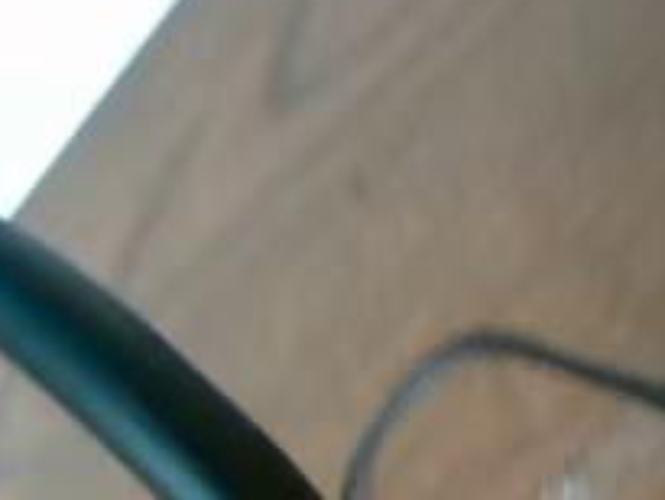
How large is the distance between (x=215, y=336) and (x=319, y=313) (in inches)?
2.31

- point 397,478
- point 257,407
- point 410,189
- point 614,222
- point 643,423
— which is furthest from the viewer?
point 257,407

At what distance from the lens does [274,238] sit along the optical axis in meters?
0.44

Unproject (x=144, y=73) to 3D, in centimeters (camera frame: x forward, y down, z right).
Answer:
(52.6, -7.9, -8.2)

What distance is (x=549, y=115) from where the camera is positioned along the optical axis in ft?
1.18

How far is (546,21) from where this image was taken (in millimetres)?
370

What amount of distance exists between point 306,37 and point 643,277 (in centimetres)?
19.3

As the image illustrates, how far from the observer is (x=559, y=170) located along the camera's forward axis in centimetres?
35.3

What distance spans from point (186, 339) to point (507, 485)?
0.18 metres

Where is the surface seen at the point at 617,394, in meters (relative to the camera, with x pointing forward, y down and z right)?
(0.319, 0.045, 0.089)

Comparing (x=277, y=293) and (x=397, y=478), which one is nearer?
(x=397, y=478)

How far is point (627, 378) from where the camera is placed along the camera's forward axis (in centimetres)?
31.8

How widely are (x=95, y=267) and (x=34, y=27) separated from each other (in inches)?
4.31

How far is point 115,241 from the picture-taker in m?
0.52

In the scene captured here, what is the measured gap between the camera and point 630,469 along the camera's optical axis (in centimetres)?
31.0

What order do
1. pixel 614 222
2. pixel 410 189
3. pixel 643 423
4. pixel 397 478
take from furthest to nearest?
1. pixel 410 189
2. pixel 397 478
3. pixel 614 222
4. pixel 643 423

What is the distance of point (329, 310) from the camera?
41.2 centimetres

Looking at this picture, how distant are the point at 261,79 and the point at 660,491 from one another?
252 millimetres

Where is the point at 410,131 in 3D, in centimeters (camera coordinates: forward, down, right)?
(40.3, -4.4, 3.1)

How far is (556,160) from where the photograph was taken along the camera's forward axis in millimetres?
354

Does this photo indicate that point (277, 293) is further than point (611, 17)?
Yes

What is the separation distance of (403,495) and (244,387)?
94 millimetres

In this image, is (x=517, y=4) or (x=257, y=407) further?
(x=257, y=407)
